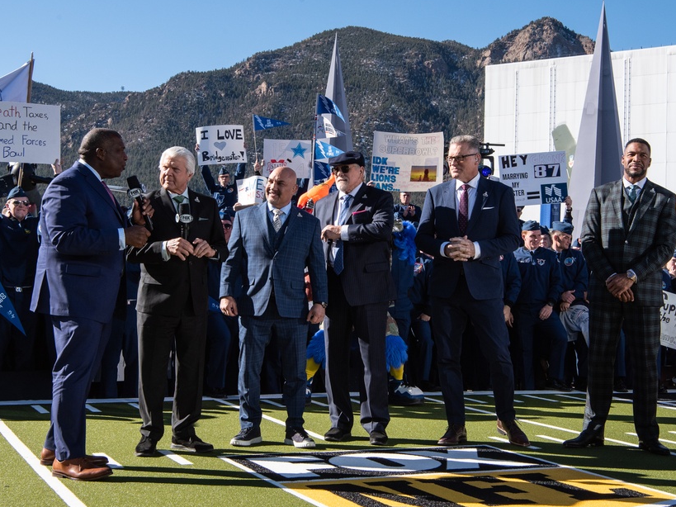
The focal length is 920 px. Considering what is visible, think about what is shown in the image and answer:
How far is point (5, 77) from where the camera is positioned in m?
14.5

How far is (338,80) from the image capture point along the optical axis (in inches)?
752

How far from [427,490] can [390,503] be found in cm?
42

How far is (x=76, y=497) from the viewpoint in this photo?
5.08 metres

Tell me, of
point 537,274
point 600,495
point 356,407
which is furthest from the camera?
point 537,274

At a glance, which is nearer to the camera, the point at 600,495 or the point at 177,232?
the point at 600,495

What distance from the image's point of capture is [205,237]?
6754 millimetres

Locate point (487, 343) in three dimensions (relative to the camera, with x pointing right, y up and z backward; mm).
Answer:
(1191, -720, -7292)

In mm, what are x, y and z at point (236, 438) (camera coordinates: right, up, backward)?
(-776, -1411, -7010)

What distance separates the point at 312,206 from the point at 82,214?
364 cm

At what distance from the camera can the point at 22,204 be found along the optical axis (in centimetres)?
1060

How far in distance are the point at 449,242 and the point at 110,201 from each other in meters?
2.72

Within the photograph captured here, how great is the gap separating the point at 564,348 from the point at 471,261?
502cm

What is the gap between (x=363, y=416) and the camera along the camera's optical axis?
288 inches

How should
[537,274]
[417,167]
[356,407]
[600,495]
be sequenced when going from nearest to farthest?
[600,495] < [356,407] < [537,274] < [417,167]

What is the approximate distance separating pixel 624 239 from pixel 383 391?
2.26 meters

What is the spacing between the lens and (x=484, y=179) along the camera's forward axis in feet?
24.3

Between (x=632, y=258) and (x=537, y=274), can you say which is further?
(x=537, y=274)

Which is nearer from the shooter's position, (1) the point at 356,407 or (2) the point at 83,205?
(2) the point at 83,205

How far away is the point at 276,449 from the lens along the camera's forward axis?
683cm

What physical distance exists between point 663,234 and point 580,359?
5.19 meters

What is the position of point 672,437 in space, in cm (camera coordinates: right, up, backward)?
(291, -160, -795)

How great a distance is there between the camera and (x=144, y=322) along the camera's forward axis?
6.56m
